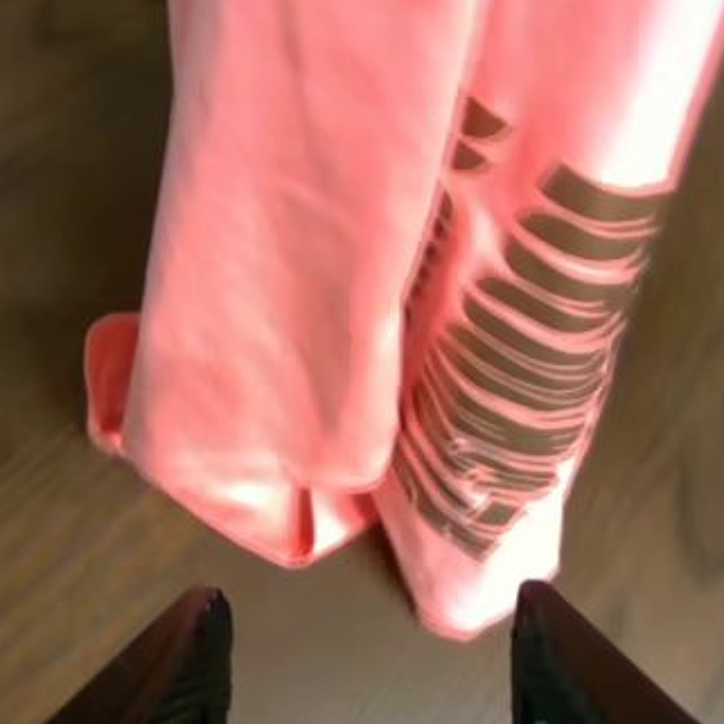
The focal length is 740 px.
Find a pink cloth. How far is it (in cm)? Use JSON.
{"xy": [436, 100], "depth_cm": 15.5}
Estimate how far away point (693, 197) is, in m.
0.483
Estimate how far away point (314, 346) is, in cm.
21.6
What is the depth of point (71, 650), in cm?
30.8
